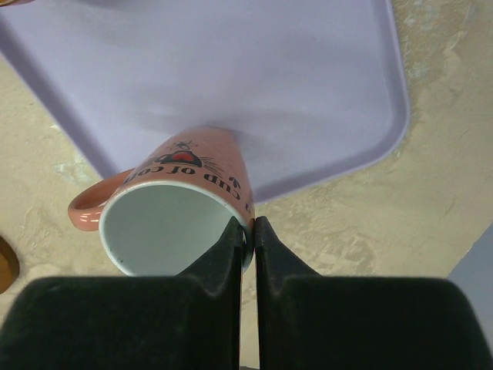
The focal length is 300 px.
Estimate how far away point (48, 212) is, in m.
0.264
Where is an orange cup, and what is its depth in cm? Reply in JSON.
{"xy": [168, 207], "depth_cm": 16.9}
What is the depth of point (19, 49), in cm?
19.0
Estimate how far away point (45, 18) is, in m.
0.181
